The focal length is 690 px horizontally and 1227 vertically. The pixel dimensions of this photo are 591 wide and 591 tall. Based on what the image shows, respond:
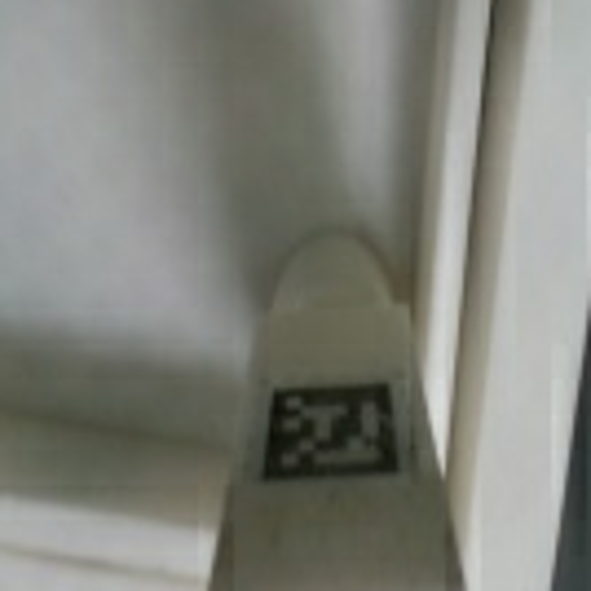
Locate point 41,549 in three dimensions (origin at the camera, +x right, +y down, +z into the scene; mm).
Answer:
(-54, 30, 153)

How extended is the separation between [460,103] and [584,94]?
24mm

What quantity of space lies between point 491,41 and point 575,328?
3.8 centimetres

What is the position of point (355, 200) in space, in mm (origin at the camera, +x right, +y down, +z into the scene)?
(14, -13, 167)

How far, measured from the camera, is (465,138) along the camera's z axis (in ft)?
0.448

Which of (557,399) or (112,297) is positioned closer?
(557,399)

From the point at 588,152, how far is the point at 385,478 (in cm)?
6.8

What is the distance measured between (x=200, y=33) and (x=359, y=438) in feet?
0.269

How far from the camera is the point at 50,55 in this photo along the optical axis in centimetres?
16.5

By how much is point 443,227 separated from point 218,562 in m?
0.072

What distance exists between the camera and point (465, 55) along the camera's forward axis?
0.135 metres

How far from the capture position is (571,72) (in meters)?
0.134

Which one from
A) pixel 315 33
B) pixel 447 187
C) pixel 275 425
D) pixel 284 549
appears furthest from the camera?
pixel 315 33

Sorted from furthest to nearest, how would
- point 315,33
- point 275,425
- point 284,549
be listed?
point 315,33
point 275,425
point 284,549

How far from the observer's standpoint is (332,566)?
0.272 ft

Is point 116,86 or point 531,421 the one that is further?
point 116,86

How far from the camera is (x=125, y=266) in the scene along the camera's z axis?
6.73 inches

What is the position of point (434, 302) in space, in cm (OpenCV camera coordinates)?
(2.9, 0.1, 14.3)

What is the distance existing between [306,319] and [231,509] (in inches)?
1.72

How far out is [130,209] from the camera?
0.556 ft

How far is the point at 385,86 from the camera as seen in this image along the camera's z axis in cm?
16.3

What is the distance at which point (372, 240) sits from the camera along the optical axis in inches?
6.62

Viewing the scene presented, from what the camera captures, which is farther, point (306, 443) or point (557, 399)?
point (557, 399)
